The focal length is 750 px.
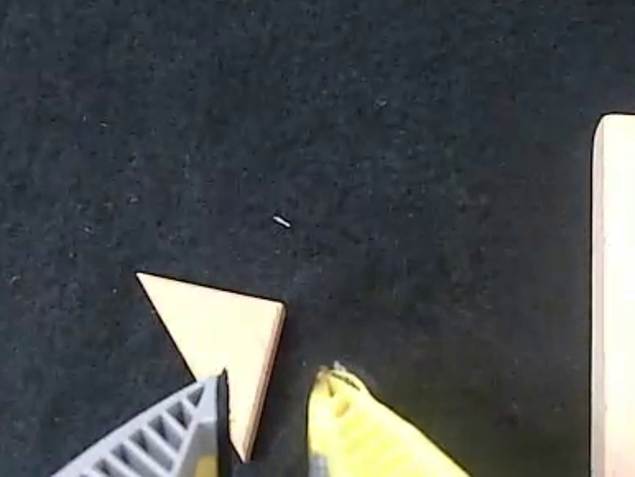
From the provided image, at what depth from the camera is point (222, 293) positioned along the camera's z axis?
0.164 meters

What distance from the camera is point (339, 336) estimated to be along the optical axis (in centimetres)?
16.6

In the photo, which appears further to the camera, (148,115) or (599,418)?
(148,115)

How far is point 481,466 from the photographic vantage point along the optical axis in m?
0.153

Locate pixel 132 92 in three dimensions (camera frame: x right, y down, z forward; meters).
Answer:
(-0.049, -0.039, 0.197)

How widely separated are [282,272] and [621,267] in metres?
0.073

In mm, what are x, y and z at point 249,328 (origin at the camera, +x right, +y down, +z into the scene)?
(-15, 19, 160)

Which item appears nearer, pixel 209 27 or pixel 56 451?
pixel 56 451

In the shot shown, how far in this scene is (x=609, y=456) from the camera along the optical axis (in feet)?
0.490

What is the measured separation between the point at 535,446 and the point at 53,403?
104 millimetres

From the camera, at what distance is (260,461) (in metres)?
0.157

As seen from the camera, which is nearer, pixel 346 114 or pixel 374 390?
pixel 374 390

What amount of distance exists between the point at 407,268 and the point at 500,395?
3.4 centimetres

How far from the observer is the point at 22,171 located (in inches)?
7.48

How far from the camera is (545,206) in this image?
17.4 centimetres

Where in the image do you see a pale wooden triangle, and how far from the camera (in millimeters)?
(219,336), 160 millimeters

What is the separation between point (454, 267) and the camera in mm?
170

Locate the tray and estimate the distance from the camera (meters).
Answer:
(617, 370), 0.155 meters

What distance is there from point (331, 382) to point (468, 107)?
85 mm
